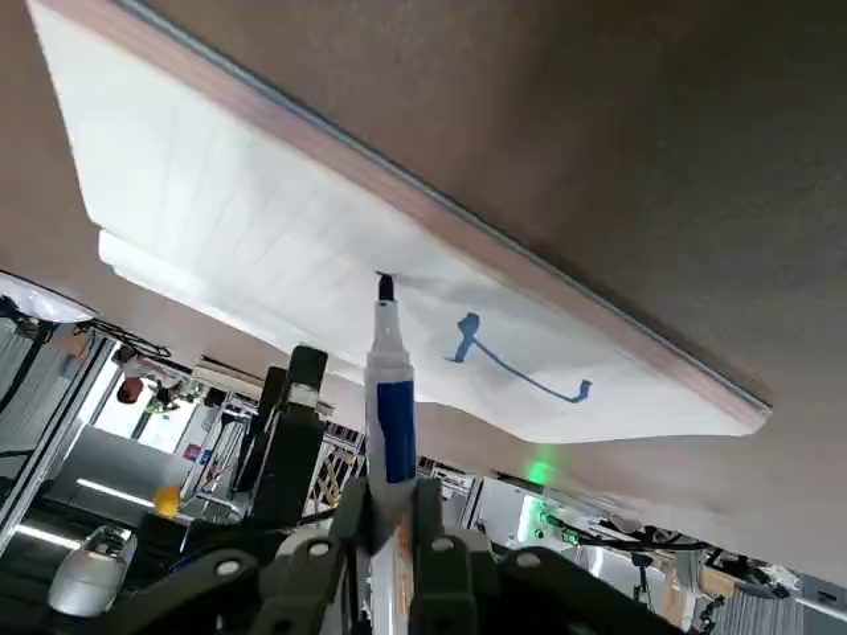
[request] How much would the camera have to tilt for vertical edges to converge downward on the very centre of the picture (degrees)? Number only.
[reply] 73
